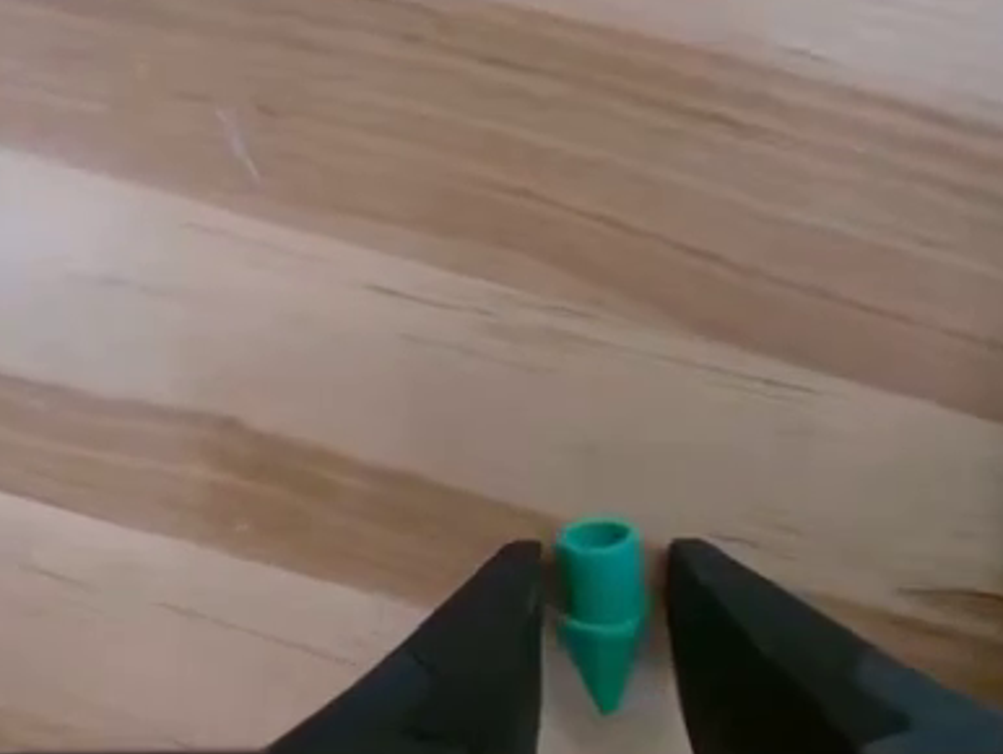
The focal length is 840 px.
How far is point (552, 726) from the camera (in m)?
0.109
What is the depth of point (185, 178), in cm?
9.5
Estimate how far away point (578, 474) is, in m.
0.102
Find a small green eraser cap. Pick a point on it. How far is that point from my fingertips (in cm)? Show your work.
Where the fingertips would meet: at (617, 572), depth ≈ 10.9 cm
Small green eraser cap: at (596, 588), depth ≈ 9.8 cm
Ahead = object depth - fingertip depth = 9.8 - 10.9 = -1.1 cm
Right of the fingertips ≈ -0.3 cm
Down from the fingertips ≈ 0.0 cm
Distance = √(ahead² + right² + down²) = √((-1.1)² + (-0.3)² + 0.0²) = 1.1 cm
